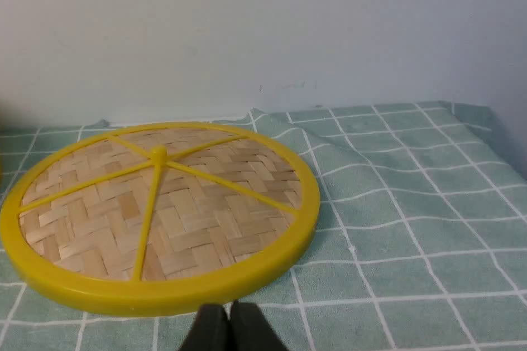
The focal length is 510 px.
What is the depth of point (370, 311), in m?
0.317
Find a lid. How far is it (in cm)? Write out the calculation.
Position in the image: (159, 212)
Edge pixels: (0, 235), (320, 203)
Size in pixels = sqrt((320 - 0)^2 + (235 - 203)^2) = 322 px
True size: about 24.0 cm
Depth = focal length * true size / size in pixels = 510 * 24.0 / 322 = 38.0 cm
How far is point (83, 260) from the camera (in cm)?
34.3
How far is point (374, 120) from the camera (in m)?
0.534
